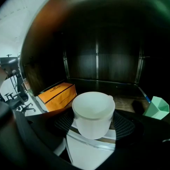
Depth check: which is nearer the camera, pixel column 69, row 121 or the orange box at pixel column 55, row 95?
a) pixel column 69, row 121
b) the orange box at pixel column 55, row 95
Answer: a) pixel column 69, row 121
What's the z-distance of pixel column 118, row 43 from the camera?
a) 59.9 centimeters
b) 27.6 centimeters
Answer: b) 27.6 centimeters
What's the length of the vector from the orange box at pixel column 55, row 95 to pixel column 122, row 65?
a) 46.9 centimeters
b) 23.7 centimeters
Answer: a) 46.9 centimeters
